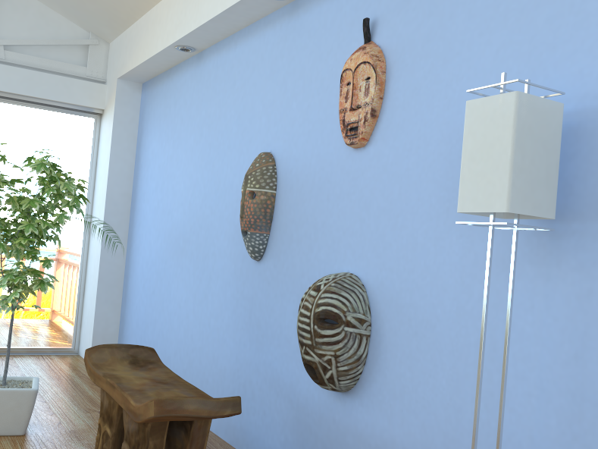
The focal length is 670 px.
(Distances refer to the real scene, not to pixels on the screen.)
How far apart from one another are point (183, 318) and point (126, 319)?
3.79 ft

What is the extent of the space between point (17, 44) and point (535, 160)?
4.58 metres

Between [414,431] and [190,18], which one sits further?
[190,18]

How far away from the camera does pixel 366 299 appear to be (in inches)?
98.5

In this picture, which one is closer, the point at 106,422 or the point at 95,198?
the point at 106,422

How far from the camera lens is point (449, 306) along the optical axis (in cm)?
214

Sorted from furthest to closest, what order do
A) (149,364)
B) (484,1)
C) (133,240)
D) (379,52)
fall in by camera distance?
(133,240) → (149,364) → (379,52) → (484,1)

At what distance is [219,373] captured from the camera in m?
3.57

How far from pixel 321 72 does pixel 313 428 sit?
1518 mm

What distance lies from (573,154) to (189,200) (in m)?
2.77

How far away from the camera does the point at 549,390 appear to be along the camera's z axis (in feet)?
5.88

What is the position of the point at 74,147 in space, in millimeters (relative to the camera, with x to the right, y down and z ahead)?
(-1822, -625, 5451)

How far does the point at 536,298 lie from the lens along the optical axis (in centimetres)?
186

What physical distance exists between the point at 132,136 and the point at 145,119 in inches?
8.1

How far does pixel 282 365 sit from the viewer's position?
301cm

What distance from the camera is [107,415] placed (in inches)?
106

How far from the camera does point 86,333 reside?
530 cm

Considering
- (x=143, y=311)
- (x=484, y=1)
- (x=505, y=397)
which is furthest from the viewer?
(x=143, y=311)

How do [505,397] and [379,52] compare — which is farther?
[379,52]

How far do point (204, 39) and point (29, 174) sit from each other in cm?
215

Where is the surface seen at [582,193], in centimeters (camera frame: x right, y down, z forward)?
(74, -8, 176)

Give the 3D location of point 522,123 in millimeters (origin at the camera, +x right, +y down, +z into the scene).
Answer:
(553, -250, 1668)

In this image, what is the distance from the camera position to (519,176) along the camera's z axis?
1666 millimetres
